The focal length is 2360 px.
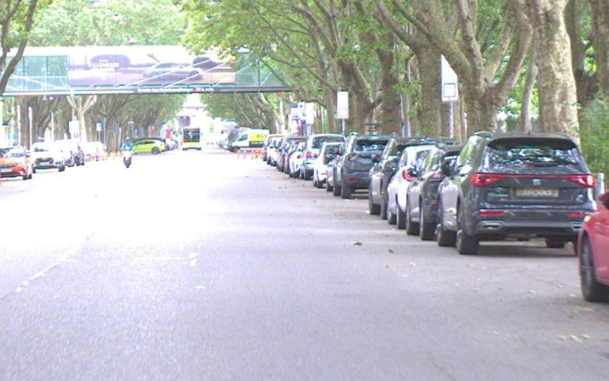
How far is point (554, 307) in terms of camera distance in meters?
21.4

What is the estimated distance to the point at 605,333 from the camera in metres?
18.9

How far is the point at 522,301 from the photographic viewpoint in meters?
22.4

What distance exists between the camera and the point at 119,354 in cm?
1676

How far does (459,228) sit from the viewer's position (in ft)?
114

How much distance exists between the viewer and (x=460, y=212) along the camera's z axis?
34284 millimetres
